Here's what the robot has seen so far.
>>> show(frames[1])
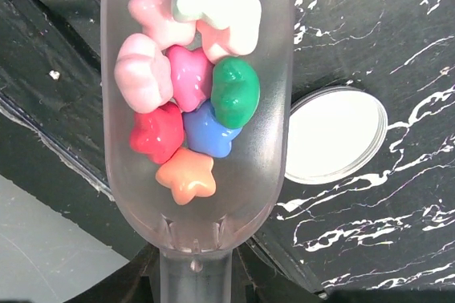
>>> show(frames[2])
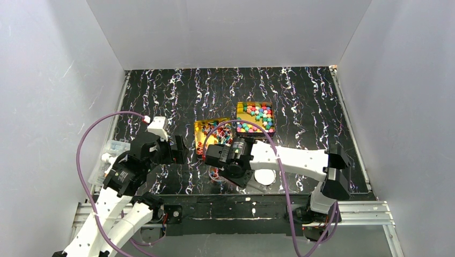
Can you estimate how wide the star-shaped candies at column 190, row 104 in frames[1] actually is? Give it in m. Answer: About 0.012 m
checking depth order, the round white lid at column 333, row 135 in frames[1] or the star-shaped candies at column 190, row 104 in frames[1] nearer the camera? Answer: The star-shaped candies
